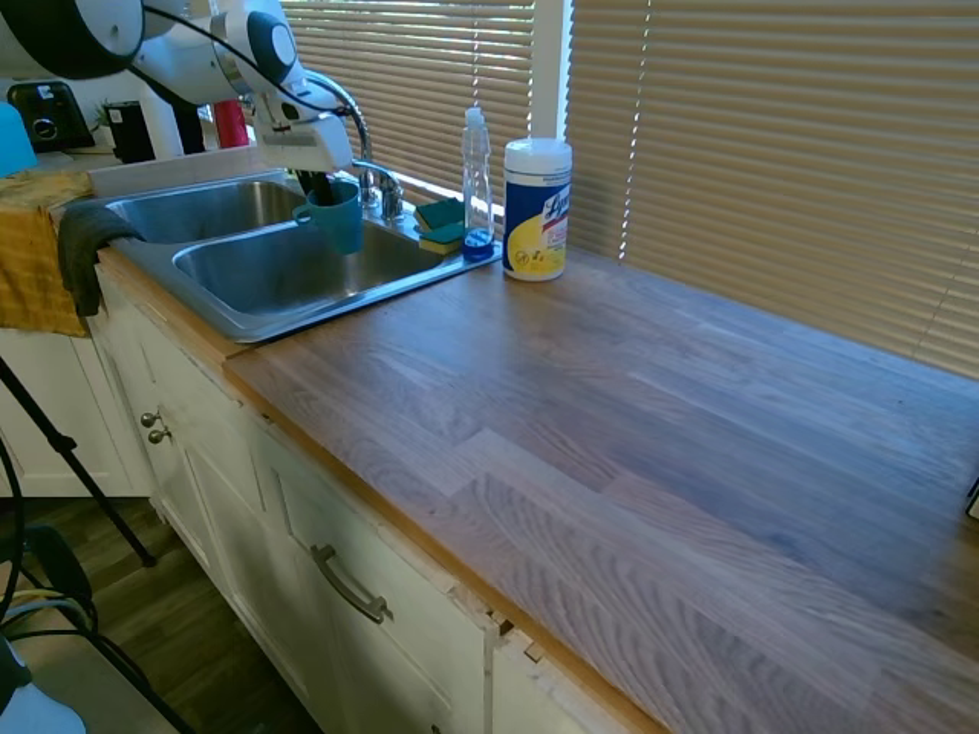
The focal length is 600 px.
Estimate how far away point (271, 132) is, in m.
0.937
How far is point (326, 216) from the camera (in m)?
0.985
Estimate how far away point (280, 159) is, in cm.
96.0
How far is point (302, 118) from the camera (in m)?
0.837
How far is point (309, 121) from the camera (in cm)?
84.7
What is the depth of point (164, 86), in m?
0.749
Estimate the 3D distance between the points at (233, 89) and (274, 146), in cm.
17.8
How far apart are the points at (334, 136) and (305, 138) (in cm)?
5.7
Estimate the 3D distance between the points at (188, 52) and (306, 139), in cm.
18.7
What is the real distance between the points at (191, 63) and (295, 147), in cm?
19.1
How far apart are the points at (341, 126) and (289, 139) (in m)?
0.102
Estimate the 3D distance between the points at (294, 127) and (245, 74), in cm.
11.9
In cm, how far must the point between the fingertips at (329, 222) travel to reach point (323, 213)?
2.5
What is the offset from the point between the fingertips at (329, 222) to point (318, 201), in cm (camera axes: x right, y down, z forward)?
-0.8, -2.6, -3.5
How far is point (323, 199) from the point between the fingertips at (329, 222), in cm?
4.7
